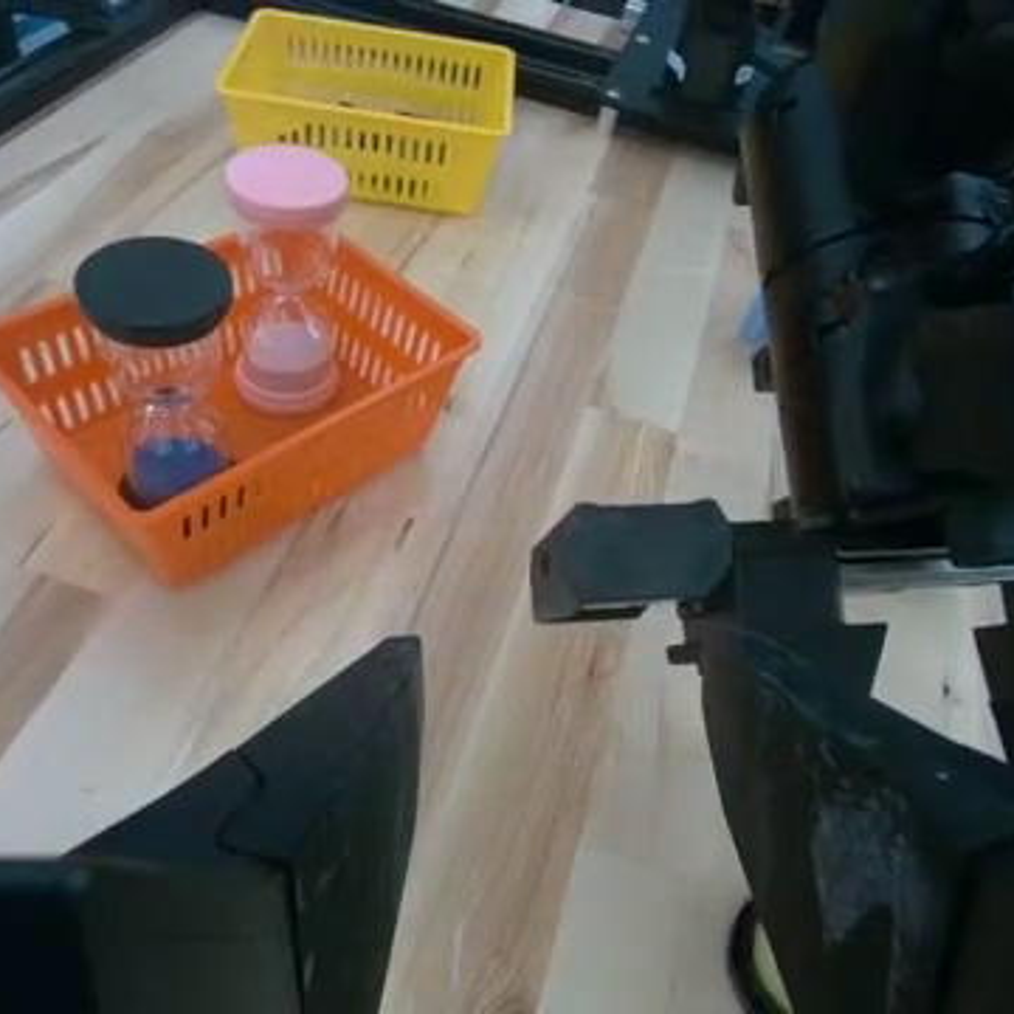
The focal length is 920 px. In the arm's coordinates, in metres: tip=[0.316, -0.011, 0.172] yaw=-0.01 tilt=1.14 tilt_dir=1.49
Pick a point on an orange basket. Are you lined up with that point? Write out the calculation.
Orange basket: at (407, 342)
Spot straight below the gripper: below the image
Gap right in the image ≈ -0.026 m
Gap up in the image ≈ 0.252 m
Image right, in the arm's axes = (cos(yaw), sin(yaw)) = (cos(-0.01), sin(-0.01)) = (1.000, -0.010)
Image up, in the arm's axes = (-sin(yaw), cos(yaw)) = (0.010, 1.000)
Move = gap right × image right + gap up × image up = -0.026 × (1.000, -0.010) + 0.252 × (0.010, 1.000) = (-0.023, 0.252) m
New position = tip + move = (0.316, -0.011) + (-0.023, 0.252) = (0.293, 0.241) m
Distance to move = √((-0.023)² + 0.252²) = 0.253 m
Lined up (within 0.02 m)? 0.253 ≥ 0.02, so no
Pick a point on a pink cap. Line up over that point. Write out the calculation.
Pink cap: at (288, 181)
Spot straight below the gripper: below the image
Gap right in the image ≈ -0.074 m
Gap up in the image ≈ 0.251 m
Image right, in the arm's axes = (cos(yaw), sin(yaw)) = (cos(-0.01), sin(-0.01)) = (1.000, -0.010)
Image up, in the arm's axes = (-sin(yaw), cos(yaw)) = (0.010, 1.000)
Move = gap right × image right + gap up × image up = -0.074 × (1.000, -0.010) + 0.251 × (0.010, 1.000) = (-0.071, 0.252) m
New position = tip + move = (0.316, -0.011) + (-0.071, 0.252) = (0.245, 0.241) m
Distance to move = √((-0.071)² + 0.252²) = 0.262 m
Lined up to begin with (within 0.02 m)? 0.262 ≥ 0.02, so no
